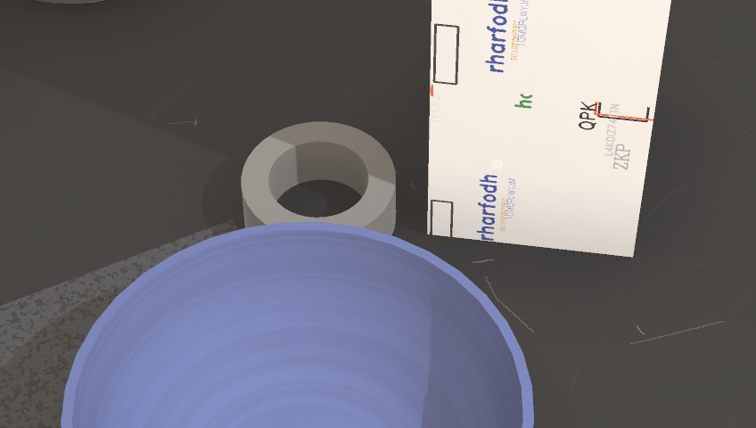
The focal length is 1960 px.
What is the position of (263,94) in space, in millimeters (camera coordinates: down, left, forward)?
(-41, 39, 674)

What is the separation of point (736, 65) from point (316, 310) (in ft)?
0.62

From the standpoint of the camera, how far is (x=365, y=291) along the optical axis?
584 millimetres

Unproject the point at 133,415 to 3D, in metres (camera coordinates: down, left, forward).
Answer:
(0.058, 0.071, 0.566)

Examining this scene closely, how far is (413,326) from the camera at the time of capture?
581 mm

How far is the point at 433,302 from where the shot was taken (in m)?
0.57

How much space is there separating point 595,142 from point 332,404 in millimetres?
111

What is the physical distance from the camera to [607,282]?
2.037ft

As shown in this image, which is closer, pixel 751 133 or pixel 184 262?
pixel 184 262

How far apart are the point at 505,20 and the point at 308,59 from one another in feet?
0.47

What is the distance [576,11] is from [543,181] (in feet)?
0.24

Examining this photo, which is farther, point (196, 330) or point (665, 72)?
point (665, 72)

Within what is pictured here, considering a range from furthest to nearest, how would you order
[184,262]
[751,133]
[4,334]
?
1. [751,133]
2. [4,334]
3. [184,262]

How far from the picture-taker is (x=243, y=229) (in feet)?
1.89

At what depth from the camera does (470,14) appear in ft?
1.82

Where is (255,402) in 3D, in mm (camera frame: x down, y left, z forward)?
(56, 37, 587)

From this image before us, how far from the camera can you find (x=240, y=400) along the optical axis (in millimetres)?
587

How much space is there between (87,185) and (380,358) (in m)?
0.13

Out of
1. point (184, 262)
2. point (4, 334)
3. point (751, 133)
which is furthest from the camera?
point (751, 133)

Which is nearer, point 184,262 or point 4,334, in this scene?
point 184,262

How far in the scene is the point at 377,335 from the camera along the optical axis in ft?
1.92

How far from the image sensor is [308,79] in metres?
0.68

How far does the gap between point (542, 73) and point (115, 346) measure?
0.15 meters
